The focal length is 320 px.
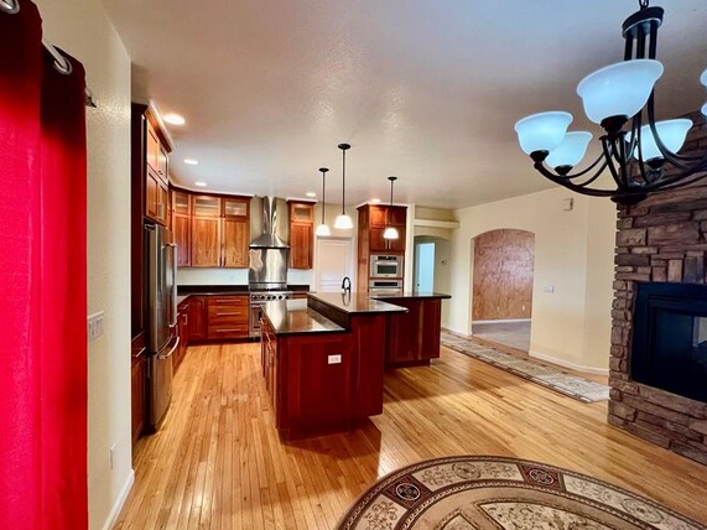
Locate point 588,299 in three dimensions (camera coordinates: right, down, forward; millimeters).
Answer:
(3218, 478, 4490)

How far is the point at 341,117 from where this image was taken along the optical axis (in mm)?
2730

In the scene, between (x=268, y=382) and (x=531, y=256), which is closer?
(x=268, y=382)

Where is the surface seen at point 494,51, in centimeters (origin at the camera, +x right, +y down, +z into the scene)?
(81, -123, 191)

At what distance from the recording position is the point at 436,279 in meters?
7.74

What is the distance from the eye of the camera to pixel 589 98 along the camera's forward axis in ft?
4.29

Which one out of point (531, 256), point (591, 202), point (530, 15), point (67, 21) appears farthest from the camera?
point (531, 256)

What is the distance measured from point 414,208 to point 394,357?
330cm

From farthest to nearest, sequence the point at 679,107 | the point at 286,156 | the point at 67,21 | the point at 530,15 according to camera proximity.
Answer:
the point at 286,156 → the point at 679,107 → the point at 530,15 → the point at 67,21

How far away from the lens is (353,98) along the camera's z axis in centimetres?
242

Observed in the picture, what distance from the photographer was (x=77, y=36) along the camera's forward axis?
1.33 m

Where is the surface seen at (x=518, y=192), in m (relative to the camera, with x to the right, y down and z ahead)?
(2.69, -1.18, 5.37)

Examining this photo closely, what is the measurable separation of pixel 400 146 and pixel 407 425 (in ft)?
9.11

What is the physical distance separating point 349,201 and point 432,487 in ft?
16.9

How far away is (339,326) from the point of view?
2.91 metres

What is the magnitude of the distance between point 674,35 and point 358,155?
8.29ft

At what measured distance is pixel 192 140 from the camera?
10.7 ft

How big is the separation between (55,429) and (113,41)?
1899 mm

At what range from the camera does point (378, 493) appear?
2.00 metres

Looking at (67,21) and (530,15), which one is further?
(530,15)

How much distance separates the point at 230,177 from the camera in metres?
4.75

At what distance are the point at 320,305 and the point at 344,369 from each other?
41.7 inches

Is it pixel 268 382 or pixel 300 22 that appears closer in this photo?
pixel 300 22
